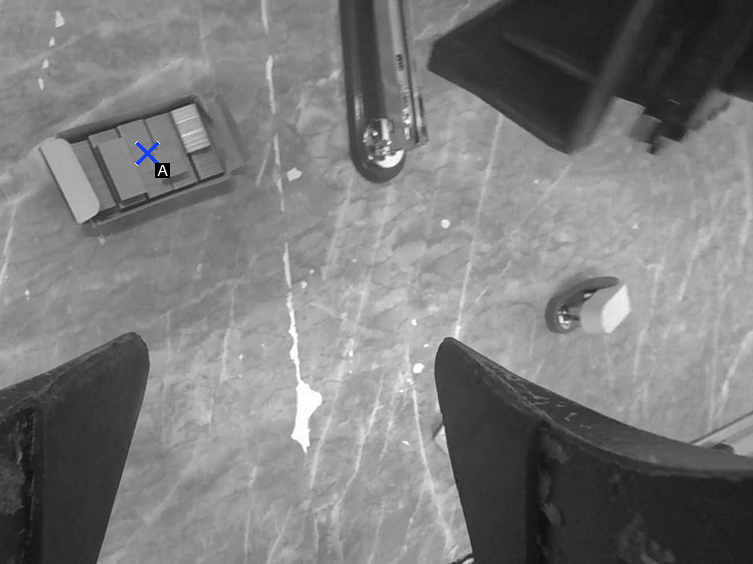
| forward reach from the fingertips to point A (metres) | 0.113 |
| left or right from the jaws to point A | left |
